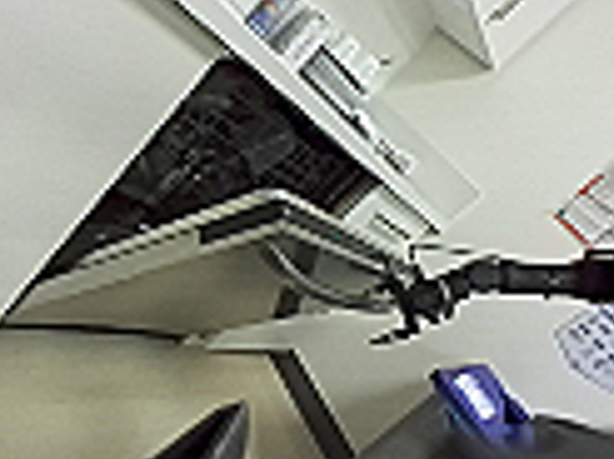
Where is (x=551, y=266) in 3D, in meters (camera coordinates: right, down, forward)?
(0.458, 0.070, 0.847)

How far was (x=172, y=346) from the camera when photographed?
1.46 meters

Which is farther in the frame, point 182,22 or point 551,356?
point 551,356

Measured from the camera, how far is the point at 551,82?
5.106ft

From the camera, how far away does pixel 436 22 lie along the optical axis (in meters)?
1.74

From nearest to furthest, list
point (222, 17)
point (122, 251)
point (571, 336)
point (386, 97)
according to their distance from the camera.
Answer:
point (222, 17)
point (122, 251)
point (571, 336)
point (386, 97)

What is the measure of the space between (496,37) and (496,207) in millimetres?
569

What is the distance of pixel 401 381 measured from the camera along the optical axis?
1.64 meters

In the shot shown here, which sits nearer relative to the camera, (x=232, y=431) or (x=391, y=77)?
(x=232, y=431)

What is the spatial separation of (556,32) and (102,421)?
1.85 metres

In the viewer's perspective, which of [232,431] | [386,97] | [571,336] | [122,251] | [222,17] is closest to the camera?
[232,431]

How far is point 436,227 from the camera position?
1629 millimetres

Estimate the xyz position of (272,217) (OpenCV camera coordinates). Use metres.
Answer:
(-0.049, -0.017, 0.630)

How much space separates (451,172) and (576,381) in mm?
789

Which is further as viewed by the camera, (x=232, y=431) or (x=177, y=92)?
(x=177, y=92)

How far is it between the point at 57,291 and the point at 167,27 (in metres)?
0.60

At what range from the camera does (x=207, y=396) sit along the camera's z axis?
4.641ft

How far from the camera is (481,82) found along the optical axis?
1682 mm

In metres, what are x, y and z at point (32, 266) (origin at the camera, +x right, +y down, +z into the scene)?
(-0.513, 0.070, 0.848)

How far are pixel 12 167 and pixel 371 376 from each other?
1386 millimetres

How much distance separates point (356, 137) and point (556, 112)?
0.90 m

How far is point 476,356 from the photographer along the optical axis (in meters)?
1.52

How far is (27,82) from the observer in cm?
61.1
